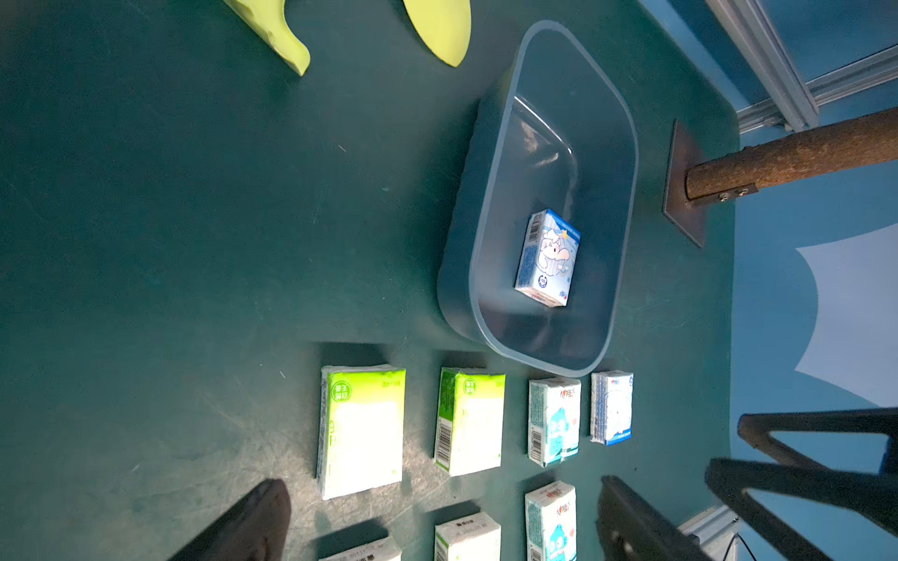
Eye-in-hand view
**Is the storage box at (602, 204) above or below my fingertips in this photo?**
above

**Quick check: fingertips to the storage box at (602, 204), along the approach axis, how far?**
0.245 m

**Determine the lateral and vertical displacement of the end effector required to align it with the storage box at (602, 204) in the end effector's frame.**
0.153 m to the right / 0.026 m up

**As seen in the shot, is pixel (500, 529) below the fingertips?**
yes

